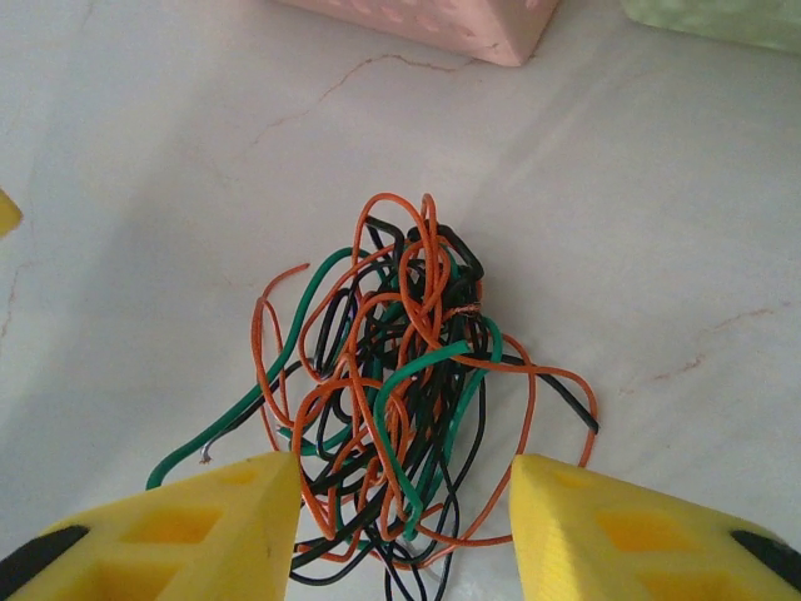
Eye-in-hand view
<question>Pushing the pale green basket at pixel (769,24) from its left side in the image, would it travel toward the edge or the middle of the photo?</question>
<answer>The edge.</answer>
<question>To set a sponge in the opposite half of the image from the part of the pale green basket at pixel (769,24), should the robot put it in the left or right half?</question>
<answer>Left.</answer>
